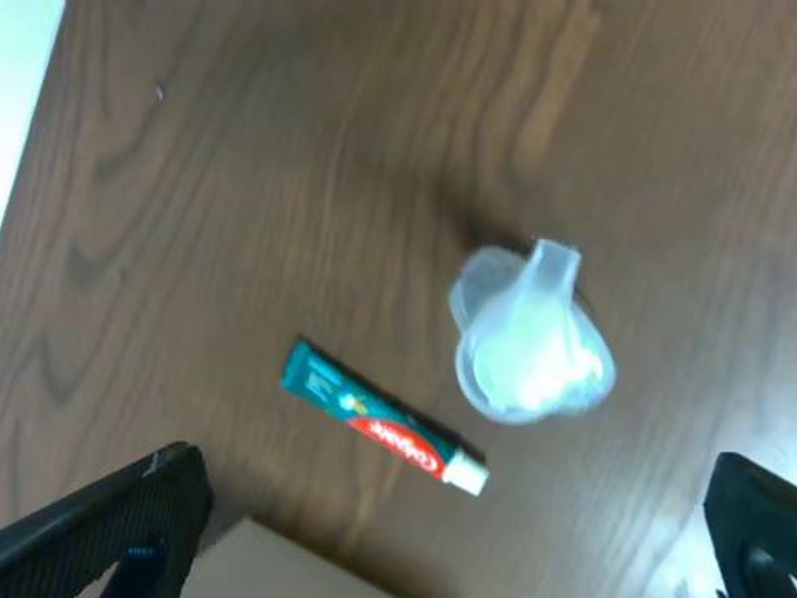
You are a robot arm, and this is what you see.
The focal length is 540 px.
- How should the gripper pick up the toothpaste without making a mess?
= Close the fingers gently across its narrow width so the contents aren't squeezed out.
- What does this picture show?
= It shows a Colgate toothpaste tube and a translucent plastic item on a wooden surface, with dark gripper fingers at the edges.
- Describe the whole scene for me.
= A brown wooden surface holds a small green and red Colgate toothpaste tube with a white cap, and a translucent, whitish plastic item lies near it. Dark gripper fingers show at the lower left and lower right edges. Bright light reflects off the surface at the lower right, and part of a plain, light brownish-grey object shows at the bottom.
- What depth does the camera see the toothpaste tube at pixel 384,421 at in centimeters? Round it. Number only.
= 33
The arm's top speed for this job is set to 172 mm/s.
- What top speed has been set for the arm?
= 172 mm/s
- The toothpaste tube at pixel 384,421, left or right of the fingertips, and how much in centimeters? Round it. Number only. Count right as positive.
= -4
